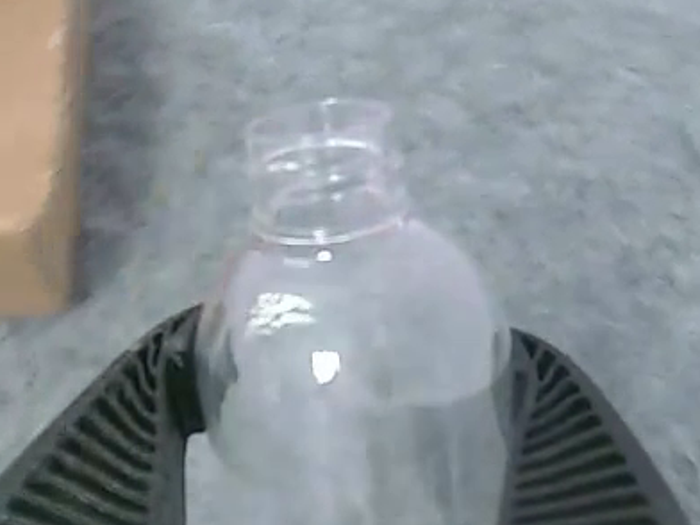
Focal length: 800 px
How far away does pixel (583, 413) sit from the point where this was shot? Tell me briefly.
Along the camera's viewing axis, pixel (583, 413) is 10.8 cm out.
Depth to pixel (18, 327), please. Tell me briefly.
The depth at pixel (18, 327) is 25.2 cm.
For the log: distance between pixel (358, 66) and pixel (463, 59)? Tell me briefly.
distance from pixel (358, 66) to pixel (463, 59) is roughly 4.4 cm
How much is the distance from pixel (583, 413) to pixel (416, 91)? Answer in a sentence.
Measured in 3D, the distance from pixel (583, 413) to pixel (416, 91) is 22.7 cm.
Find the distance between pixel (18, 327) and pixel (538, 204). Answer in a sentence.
Measured in 3D, the distance from pixel (18, 327) to pixel (538, 204) is 17.6 cm.
